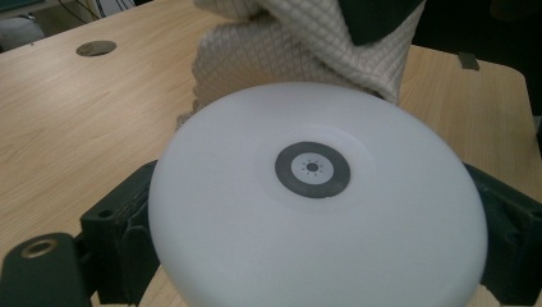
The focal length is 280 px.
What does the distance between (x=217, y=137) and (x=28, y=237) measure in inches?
7.55

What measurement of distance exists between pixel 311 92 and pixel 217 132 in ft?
0.131

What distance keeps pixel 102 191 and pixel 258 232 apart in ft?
0.657

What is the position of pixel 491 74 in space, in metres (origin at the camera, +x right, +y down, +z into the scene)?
(0.279, -0.100, 0.348)

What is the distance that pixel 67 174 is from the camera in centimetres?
21.9

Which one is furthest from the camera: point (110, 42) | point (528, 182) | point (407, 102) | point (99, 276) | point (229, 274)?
point (110, 42)

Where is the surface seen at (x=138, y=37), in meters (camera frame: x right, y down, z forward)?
(-0.192, -0.168, 0.399)

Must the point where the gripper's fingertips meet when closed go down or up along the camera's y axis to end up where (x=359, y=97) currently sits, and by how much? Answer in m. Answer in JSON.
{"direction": "up", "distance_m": 0.027}

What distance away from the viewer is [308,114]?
80 mm

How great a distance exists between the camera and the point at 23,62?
0.339m

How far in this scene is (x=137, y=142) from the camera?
24.7cm

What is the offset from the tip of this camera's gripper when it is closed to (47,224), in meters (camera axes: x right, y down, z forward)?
(-0.163, 0.041, 0.075)

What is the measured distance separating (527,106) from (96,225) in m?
0.405

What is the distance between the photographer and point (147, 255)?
0.250 ft

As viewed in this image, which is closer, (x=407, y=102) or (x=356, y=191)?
(x=356, y=191)

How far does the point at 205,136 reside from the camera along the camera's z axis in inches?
2.88

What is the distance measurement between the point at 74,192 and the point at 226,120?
0.192 meters

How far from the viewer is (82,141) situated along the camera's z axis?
0.246 m

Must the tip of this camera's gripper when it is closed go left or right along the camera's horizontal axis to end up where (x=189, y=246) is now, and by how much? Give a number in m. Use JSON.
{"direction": "left", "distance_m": 0.025}

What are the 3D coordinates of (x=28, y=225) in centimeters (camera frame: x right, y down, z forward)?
(-16.5, 4.9, 18.8)

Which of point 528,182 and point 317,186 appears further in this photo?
point 528,182

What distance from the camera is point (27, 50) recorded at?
1.183ft

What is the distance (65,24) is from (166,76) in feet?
5.191

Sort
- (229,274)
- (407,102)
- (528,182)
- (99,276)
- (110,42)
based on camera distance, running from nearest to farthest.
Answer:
(229,274)
(99,276)
(528,182)
(407,102)
(110,42)

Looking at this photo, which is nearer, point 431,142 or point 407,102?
point 431,142

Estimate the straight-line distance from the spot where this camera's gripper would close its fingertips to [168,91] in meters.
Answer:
0.240

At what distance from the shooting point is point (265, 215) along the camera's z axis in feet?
0.185
